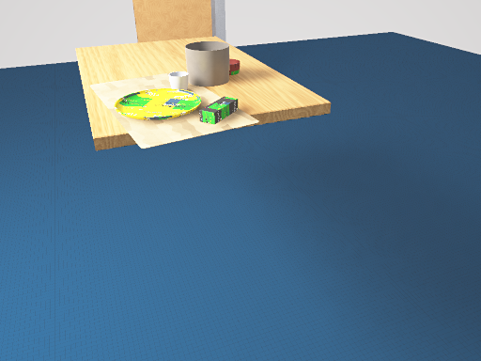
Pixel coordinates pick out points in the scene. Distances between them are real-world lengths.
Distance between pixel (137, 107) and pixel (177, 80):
5.5 inches
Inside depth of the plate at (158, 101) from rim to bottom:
0.4 inches
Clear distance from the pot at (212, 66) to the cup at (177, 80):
0.9 inches
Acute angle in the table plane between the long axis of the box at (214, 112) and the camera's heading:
29°
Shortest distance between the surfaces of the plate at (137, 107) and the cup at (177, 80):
0.7 inches
